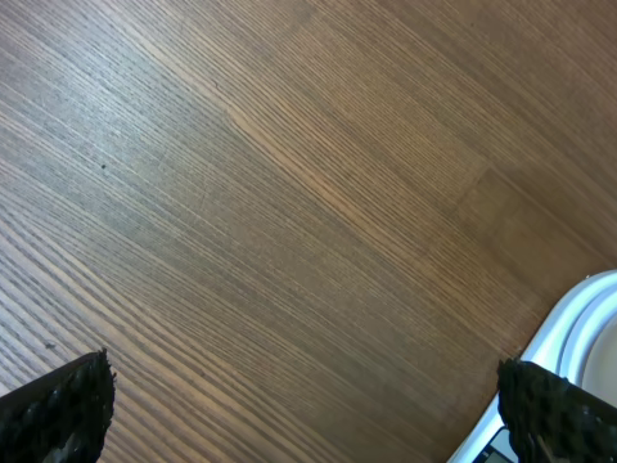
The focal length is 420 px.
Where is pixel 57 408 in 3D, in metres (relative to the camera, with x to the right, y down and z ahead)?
(-0.045, 0.032, 0.075)

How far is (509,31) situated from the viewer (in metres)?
0.31

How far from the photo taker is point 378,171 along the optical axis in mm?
286

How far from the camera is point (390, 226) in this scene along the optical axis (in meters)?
0.29

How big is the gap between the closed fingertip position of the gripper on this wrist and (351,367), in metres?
0.20

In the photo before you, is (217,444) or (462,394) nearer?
(217,444)

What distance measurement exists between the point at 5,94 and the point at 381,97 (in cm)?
23.2

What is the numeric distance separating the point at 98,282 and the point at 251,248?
3.69 inches

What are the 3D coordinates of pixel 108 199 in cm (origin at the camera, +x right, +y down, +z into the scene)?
(-12.1, -1.9, 25.5)

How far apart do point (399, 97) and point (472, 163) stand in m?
0.07

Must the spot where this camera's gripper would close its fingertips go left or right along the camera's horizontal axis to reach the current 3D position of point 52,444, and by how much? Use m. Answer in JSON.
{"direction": "left", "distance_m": 0.048}

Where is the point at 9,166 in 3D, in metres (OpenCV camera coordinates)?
(-0.175, -0.038, 0.245)

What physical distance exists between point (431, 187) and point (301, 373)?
155 millimetres

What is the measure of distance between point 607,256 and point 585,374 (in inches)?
4.27

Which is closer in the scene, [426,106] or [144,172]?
[144,172]

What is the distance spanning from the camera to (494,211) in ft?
0.99

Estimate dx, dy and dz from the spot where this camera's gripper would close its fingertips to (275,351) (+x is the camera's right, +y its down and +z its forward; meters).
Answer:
(-0.022, 0.044, 0.176)

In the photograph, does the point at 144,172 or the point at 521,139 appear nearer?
the point at 144,172

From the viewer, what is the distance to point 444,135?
29.6 cm

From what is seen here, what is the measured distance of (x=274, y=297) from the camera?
271 mm

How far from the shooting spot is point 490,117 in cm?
30.3

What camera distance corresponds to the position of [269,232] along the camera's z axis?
27.1 centimetres

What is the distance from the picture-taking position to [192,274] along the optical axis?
0.26 meters

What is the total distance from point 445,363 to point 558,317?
8.6cm

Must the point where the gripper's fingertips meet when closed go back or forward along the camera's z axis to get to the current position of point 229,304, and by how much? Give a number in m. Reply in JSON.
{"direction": "forward", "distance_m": 0.171}
